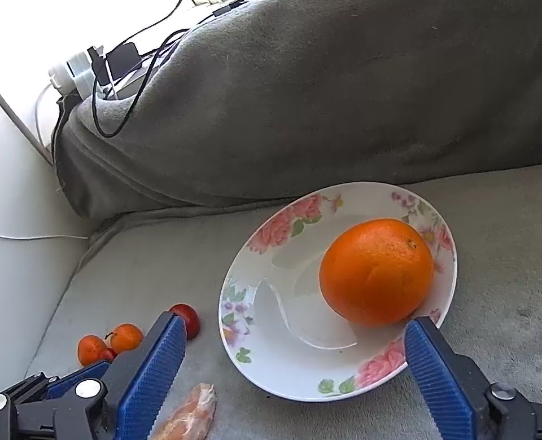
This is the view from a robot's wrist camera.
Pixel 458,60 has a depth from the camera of 20.0 centimetres.
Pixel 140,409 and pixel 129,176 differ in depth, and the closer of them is pixel 140,409.
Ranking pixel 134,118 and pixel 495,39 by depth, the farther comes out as pixel 134,118.
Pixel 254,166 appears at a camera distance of 33.9 centimetres.
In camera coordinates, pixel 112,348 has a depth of 32.2 centimetres.
